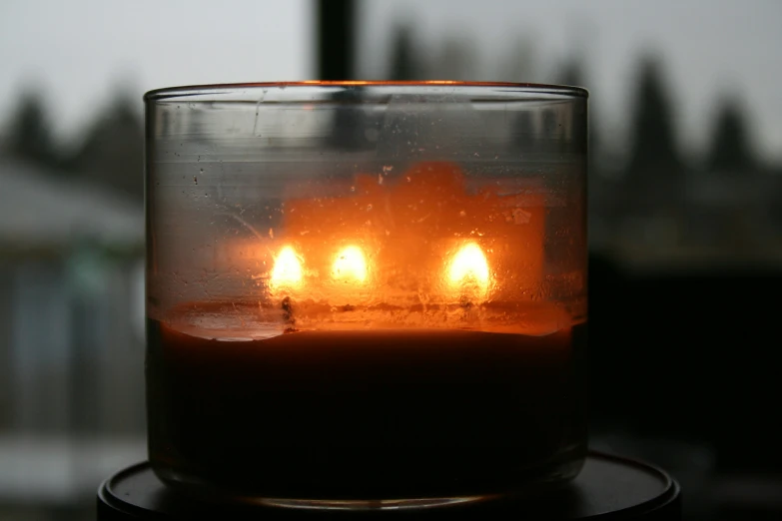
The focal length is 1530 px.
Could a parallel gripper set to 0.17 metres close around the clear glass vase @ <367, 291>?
Yes.
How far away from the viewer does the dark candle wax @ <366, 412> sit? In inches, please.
Approximately 13.4 inches.
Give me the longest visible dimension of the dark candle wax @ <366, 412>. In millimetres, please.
Approximately 97 millimetres.
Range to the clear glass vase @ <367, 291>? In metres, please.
Approximately 0.347 metres.
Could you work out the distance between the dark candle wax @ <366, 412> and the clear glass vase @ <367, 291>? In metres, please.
Approximately 0.028 metres.
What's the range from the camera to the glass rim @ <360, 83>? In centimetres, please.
Approximately 34.4 centimetres.
